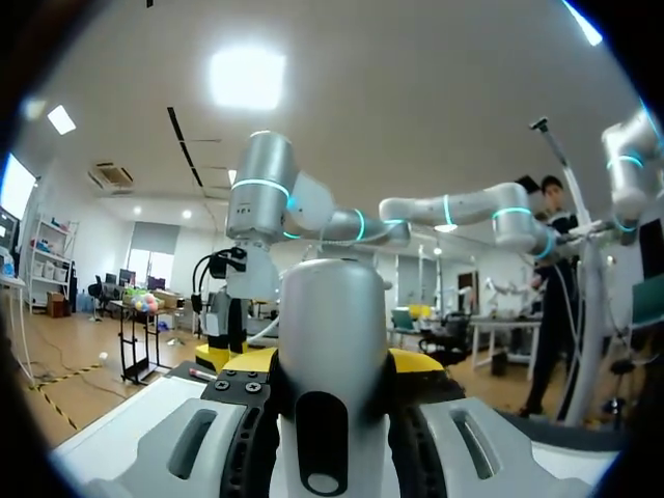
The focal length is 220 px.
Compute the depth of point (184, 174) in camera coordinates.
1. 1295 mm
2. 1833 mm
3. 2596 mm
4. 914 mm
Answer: 3
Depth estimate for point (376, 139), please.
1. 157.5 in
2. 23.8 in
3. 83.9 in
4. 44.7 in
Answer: 3
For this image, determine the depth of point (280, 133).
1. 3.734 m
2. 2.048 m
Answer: 2
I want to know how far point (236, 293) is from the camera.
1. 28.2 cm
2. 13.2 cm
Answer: 1
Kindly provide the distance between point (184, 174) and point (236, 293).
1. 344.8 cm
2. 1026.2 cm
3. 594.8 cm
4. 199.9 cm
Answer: 1
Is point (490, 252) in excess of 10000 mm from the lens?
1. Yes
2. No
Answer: 2
